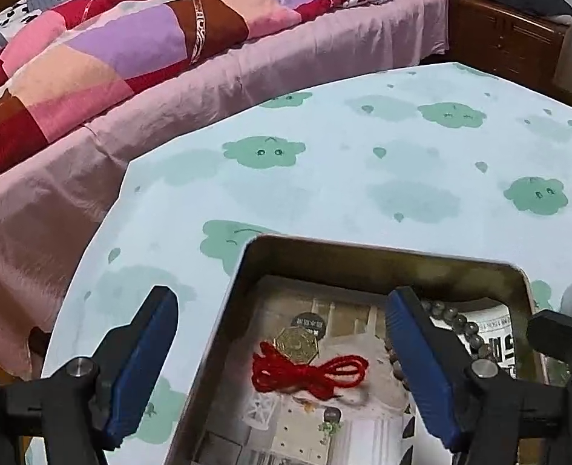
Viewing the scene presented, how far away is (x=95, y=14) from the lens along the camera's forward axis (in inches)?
30.35

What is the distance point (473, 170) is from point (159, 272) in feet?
0.829

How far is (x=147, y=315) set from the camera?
0.098 metres

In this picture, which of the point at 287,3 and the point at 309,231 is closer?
the point at 309,231

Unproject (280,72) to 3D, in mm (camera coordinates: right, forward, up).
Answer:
(-13, 862, 393)

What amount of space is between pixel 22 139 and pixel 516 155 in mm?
763

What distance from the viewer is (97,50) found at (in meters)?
0.636

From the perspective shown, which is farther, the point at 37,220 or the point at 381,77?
the point at 37,220

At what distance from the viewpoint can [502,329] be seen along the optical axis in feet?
0.585

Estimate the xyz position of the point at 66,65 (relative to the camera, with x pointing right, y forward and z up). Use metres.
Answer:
(-0.448, 0.605, 0.329)

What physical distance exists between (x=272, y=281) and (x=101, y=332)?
0.348 ft

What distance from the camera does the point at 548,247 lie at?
0.737 feet

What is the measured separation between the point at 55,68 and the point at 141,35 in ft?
0.664

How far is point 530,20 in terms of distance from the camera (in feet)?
3.461

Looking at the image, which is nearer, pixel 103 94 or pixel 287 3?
pixel 103 94

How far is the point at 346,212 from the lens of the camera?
0.257m

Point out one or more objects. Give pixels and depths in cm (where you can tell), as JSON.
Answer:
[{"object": "grey bead bracelet", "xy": [457, 326]}, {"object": "gold pendant", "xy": [296, 345], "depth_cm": 19.1}, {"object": "open metal tin", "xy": [372, 253], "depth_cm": 18.4}, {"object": "wooden nightstand", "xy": [506, 32], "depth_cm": 115.5}]

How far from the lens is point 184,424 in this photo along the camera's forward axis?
4.85 inches
